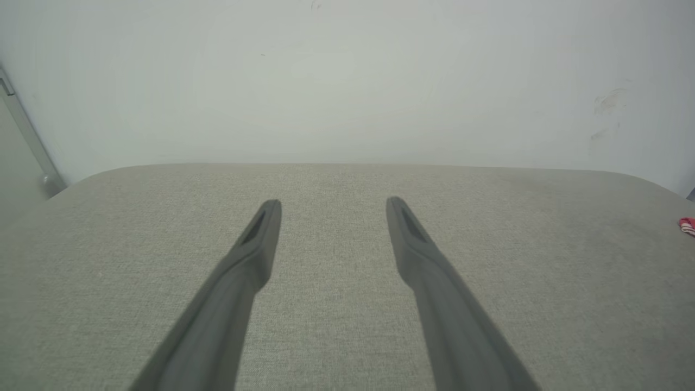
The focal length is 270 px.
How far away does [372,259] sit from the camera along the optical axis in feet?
0.890

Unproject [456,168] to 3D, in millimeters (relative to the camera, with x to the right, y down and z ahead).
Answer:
(203, -32, 492)

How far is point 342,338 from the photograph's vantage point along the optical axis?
0.664 feet

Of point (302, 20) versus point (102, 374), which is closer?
point (102, 374)

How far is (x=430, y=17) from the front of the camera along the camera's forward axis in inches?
20.79

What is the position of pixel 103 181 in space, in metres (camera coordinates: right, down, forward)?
(-0.381, -0.005, 0.404)

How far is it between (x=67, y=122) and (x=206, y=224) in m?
0.599

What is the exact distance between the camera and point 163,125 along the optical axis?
608mm

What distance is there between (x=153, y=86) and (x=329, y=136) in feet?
1.298

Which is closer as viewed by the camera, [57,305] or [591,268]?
[57,305]

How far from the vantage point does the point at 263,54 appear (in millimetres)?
544

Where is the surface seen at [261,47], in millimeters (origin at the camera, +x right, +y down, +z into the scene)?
(-171, -279, 537)

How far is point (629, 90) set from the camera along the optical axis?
2.063 feet

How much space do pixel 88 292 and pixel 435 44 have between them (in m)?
0.658

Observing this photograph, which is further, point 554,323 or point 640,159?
point 640,159

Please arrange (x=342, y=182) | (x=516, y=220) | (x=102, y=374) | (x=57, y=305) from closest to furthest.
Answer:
1. (x=102, y=374)
2. (x=57, y=305)
3. (x=516, y=220)
4. (x=342, y=182)

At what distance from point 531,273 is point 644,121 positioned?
0.783 meters

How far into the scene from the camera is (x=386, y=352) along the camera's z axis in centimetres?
19.7

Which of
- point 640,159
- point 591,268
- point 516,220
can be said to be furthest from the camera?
point 640,159

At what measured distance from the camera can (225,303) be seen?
0.212 ft

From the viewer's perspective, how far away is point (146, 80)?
0.556 meters

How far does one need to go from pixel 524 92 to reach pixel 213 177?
69.2 centimetres

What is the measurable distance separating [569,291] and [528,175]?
0.911 feet
